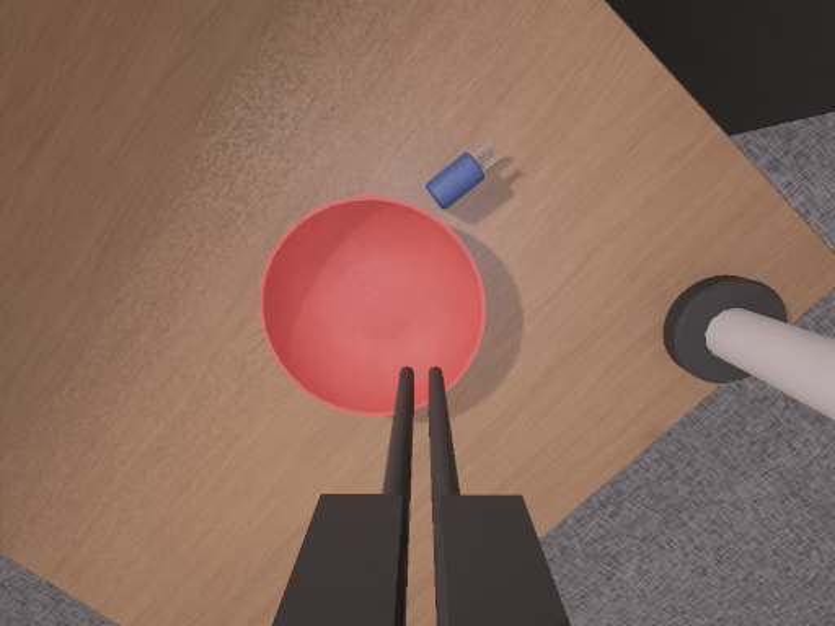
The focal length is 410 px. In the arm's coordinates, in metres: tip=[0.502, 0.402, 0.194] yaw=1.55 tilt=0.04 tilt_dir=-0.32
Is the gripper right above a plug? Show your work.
Plug: pixel (459, 178)
Going straight down, the gripper lands at: (424, 284)
Offset right in the image ≈ 0.024 m
Offset up in the image ≈ 0.083 m
Image right, in the arm's axes = (cos(yaw), sin(yaw)) = (cos(1.55), sin(1.55)) = (0.021, 1.000)
Image up, in the arm's axes = (-sin(yaw), cos(yaw)) = (-1.000, 0.021)
Move = offset right · image right + offset up · image up = 0.024 · (0.021, 1.000) + 0.083 · (-1.000, 0.021) = (-0.082, 0.026) m
New position = tip + move = (0.502, 0.402) + (-0.082, 0.026) = (0.420, 0.428) m
Length of the move = √((-0.082)² + 0.026²) = 0.086 m
Lined up (within 0.02 m)? 0.086 ≥ 0.02, so no
